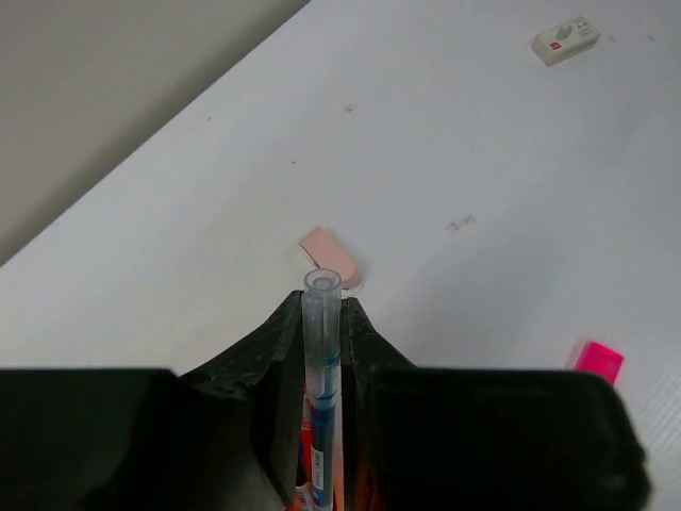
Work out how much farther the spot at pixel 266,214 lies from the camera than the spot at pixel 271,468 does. 32.3 centimeters
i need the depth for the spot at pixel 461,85 42.7 centimeters
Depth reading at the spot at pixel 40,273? 40.7 centimeters
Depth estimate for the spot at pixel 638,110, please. 39.3 centimeters
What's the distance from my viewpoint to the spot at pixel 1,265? 42.7 centimeters
